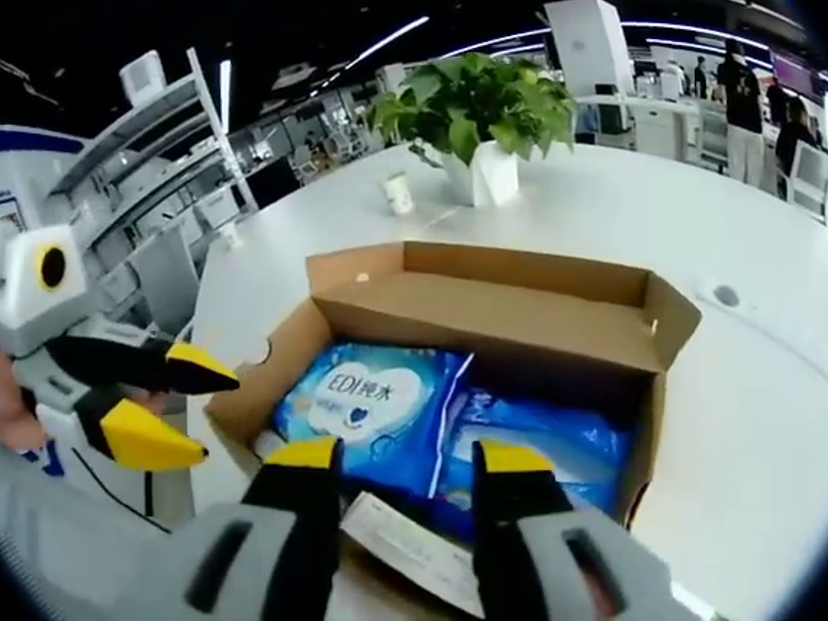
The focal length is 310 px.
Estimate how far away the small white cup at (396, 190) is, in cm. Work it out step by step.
True size ≈ 8.5 cm
Endpoints: (392, 175), (403, 213)
Apparent size = √((403 - 392)² + (213 - 175)²) = 40 px
Distance = focal length · true size / apparent size = 310 · 8.5 / 40 = 65.9 cm
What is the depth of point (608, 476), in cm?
11.2
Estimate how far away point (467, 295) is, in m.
0.281
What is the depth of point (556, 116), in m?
0.399
